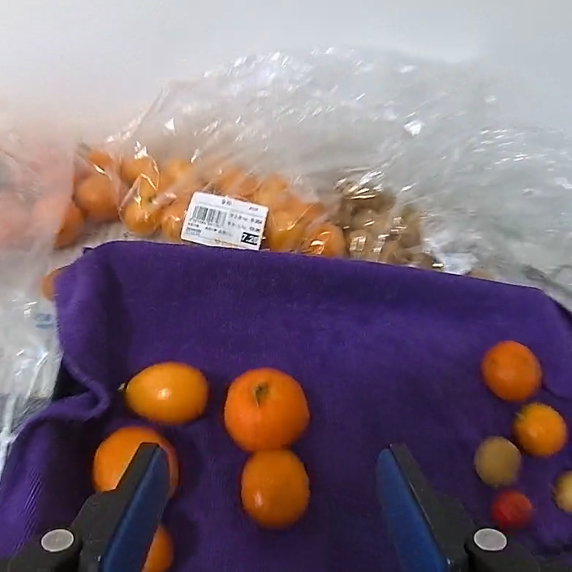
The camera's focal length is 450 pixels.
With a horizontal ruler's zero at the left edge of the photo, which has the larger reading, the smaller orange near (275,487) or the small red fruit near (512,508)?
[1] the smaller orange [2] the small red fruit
[2] the small red fruit
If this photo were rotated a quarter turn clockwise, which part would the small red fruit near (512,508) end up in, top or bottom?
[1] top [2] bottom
[2] bottom
